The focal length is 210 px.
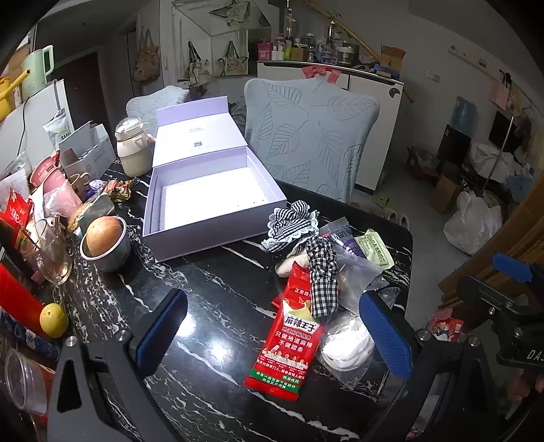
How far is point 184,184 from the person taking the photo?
1.421ft

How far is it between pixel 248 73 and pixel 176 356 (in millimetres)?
2811

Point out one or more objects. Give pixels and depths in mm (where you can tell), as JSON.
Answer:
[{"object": "black marble table", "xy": [211, 299], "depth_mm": 254}, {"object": "round fruit", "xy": [105, 238], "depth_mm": 238}, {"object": "red snack bag", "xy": [289, 340], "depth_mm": 193}, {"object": "checked cloth", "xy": [321, 272], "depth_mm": 203}, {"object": "striped cloth", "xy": [294, 224], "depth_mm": 264}, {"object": "yellow lemon", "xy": [53, 320]}]

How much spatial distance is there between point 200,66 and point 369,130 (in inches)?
78.18

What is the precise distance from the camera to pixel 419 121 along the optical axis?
5.677 feet

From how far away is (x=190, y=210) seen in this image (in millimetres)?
372

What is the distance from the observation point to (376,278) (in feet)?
0.804

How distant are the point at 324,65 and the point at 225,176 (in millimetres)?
1344

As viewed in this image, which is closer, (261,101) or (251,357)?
(251,357)

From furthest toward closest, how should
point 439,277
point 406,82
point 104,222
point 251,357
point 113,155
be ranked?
1. point 406,82
2. point 439,277
3. point 113,155
4. point 104,222
5. point 251,357

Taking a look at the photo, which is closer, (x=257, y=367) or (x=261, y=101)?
(x=257, y=367)

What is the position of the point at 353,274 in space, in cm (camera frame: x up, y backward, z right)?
(-5.1, -22.2, 9.4)

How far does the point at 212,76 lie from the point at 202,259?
2351 millimetres

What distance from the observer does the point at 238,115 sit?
1.885 metres

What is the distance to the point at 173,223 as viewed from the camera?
0.346m

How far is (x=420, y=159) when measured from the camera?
1844mm

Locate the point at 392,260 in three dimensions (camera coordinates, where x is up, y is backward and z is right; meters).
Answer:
(-0.049, -0.286, 0.191)

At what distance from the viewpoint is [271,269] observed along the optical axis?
29.1cm
